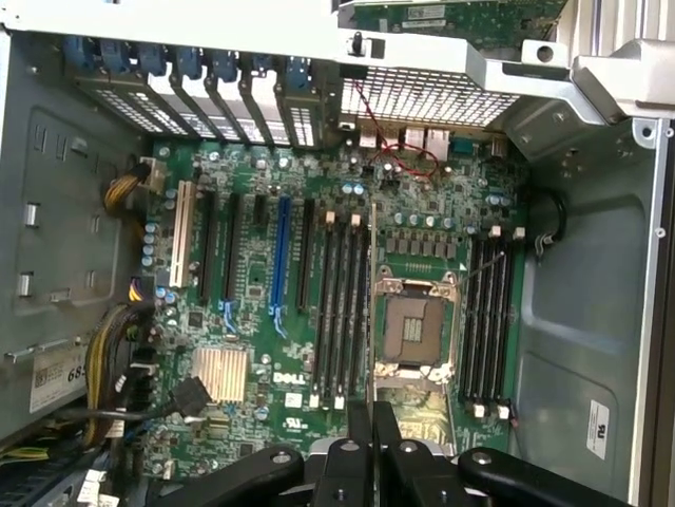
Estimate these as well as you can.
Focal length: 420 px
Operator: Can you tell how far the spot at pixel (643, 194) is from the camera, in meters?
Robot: Maybe 0.219m.
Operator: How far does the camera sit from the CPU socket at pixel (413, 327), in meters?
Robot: It's roughly 0.352m from the lens.
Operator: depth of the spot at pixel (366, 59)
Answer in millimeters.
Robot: Maybe 202mm.
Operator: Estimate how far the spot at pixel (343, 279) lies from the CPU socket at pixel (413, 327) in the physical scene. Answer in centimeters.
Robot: About 7.3cm, straight-line.
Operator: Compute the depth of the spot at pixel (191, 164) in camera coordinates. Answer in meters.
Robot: Looks like 0.349m.
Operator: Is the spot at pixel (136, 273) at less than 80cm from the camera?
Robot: Yes.
